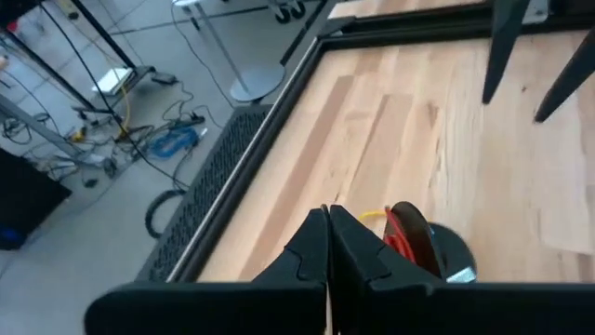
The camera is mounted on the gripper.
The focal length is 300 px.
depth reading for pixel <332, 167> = 15 inches
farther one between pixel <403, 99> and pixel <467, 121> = pixel <403, 99>
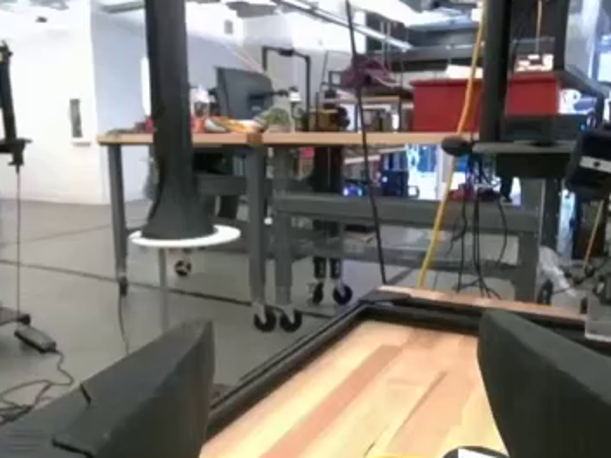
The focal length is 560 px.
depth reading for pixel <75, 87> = 223 inches
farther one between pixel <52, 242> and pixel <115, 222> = pixel <52, 242>
